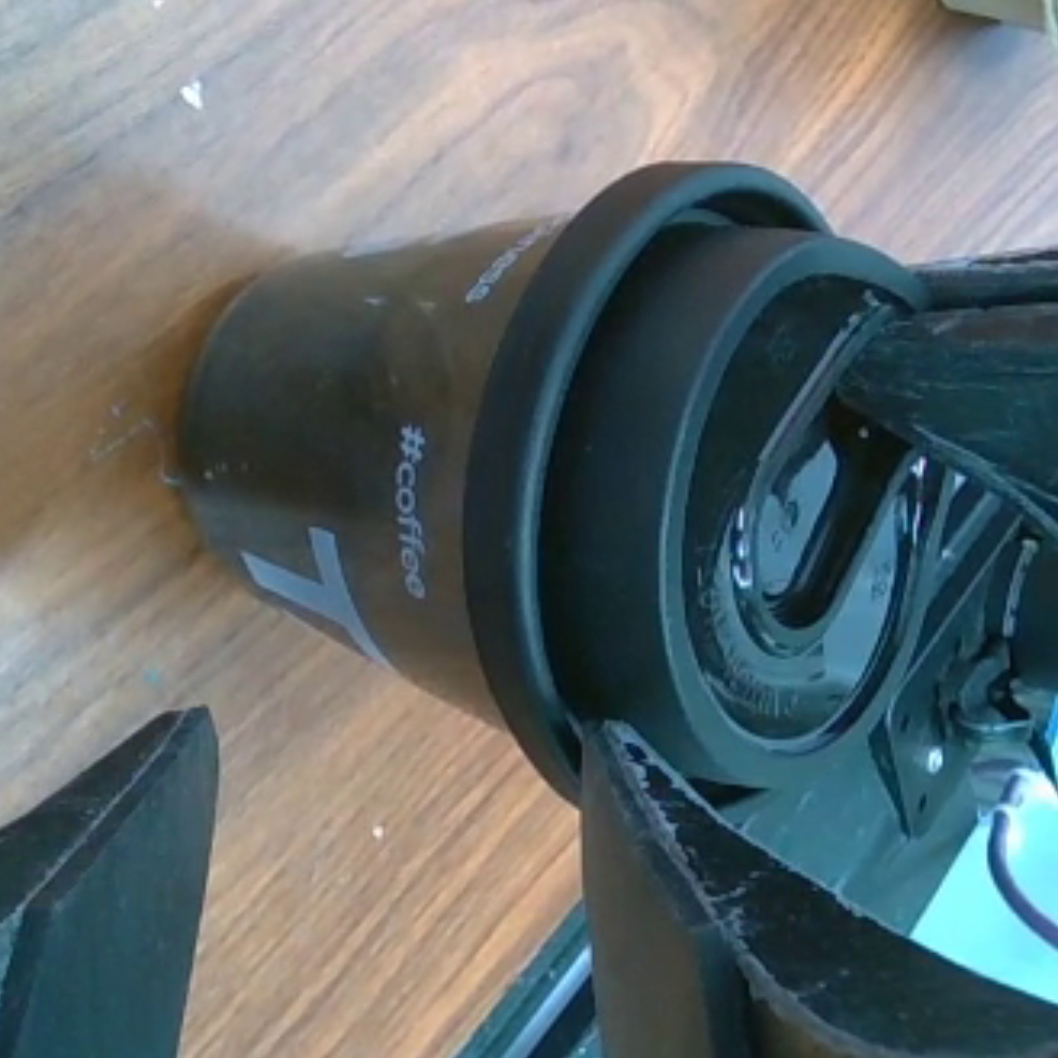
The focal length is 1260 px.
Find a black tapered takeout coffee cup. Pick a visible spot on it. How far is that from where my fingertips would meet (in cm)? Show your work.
Where the fingertips would meet: at (391, 745), depth ≈ 14.8 cm
Black tapered takeout coffee cup: at (381, 429), depth ≈ 16.4 cm
Ahead = object depth - fingertip depth = 16.4 - 14.8 = 1.6 cm
Right of the fingertips ≈ -0.2 cm
Down from the fingertips ≈ -3.9 cm
Distance = √(ahead² + right² + down²) = √(1.6² + (-0.2)² + (-3.9)²) = 4.2 cm
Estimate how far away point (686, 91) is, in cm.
30.1
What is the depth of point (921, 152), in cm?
38.5
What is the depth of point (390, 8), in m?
0.24
